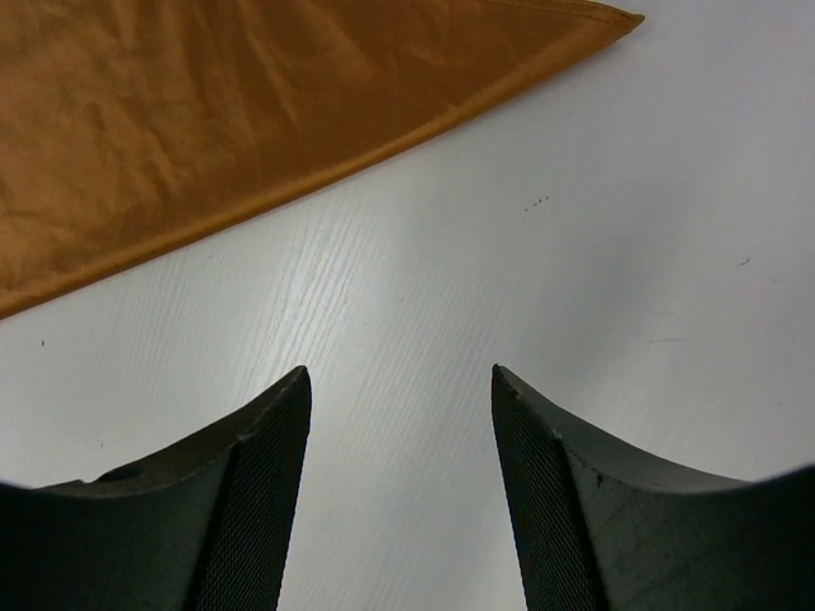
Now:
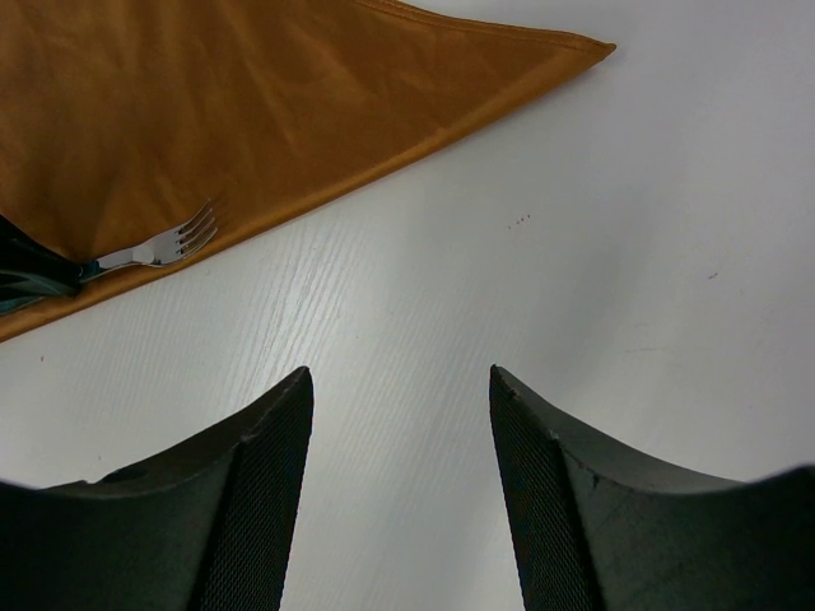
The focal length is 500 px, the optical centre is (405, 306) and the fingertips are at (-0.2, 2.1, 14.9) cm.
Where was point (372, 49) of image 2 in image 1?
[381, 20]
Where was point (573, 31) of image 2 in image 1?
[597, 2]
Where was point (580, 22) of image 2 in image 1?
out of view
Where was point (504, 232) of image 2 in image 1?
[520, 215]
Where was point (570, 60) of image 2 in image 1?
[594, 32]
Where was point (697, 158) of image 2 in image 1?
[729, 141]
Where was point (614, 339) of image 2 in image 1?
[636, 328]
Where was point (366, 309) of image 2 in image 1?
[374, 295]
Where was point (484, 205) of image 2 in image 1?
[498, 187]
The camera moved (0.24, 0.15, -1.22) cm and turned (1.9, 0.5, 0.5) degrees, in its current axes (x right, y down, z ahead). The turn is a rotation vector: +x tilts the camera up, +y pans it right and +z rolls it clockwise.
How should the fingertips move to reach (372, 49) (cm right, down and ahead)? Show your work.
Match in image 1: (381, 20)
Lens distortion: small
Corrected for the turn = (381, 20) rotated by (-1.9, -0.5, -0.5) degrees = (375, 42)
Parallax in y = 42 - 49 = -7 px, too small to triangulate
Depth by eye ≈ 29.3 cm
Right of the camera ≈ -1.9 cm
Down from the camera ≈ -15.3 cm
Offset = (right, down, depth) - fingertips = (-1.9, -15.3, 29.3) - (-0.2, 2.1, 14.9) = (-1.7, -17.4, 14.4) cm
Between the fingers? no
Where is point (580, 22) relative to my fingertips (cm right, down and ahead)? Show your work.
Match in image 1: out of view, so can't triangulate
Depth by eye ≈ 27.1 cm
Right of the camera ≈ 9.6 cm
Down from the camera ≈ -15.6 cm
Offset = (right, down, depth) - fingertips = (9.6, -15.6, 27.1) - (-0.2, 2.1, 14.9) = (9.8, -17.7, 12.2) cm
Between the fingers? no
